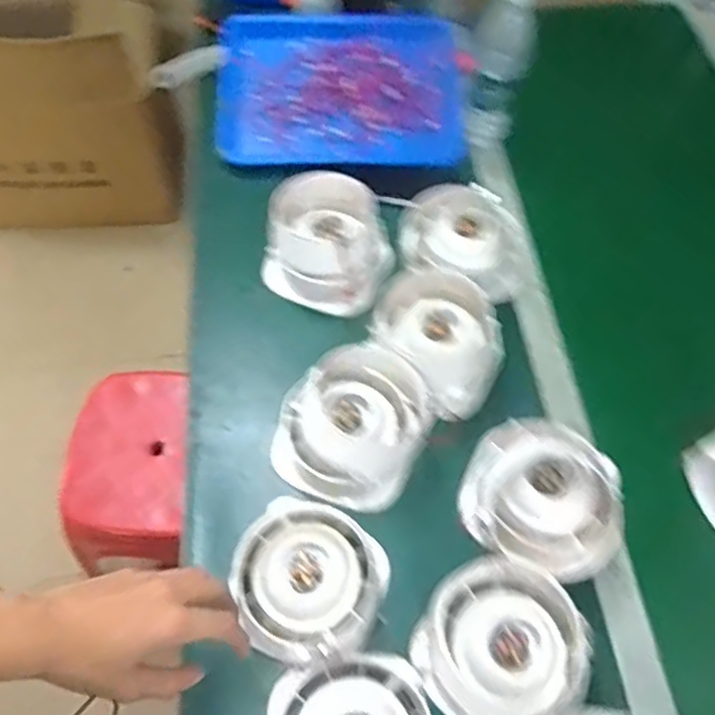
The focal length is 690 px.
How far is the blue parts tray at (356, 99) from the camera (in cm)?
100.5
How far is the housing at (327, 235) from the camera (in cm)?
85.0
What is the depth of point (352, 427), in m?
0.67
